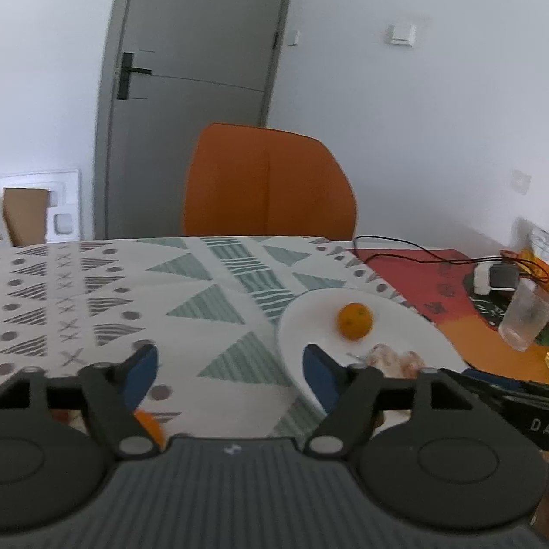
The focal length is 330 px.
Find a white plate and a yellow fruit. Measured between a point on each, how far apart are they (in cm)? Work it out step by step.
White plate: pixel (309, 320), depth ≈ 31.1 cm
Yellow fruit: pixel (355, 320), depth ≈ 31.2 cm
Gap across the image ≈ 5.0 cm
Depth gap = 31.2 - 31.1 = 0.1 cm
Total distance = √(gap across the image² + depth gap²) = √(5.0² + 0.1²) = 5.0 cm
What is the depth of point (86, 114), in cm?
126.0
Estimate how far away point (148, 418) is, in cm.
18.6
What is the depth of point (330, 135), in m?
1.194
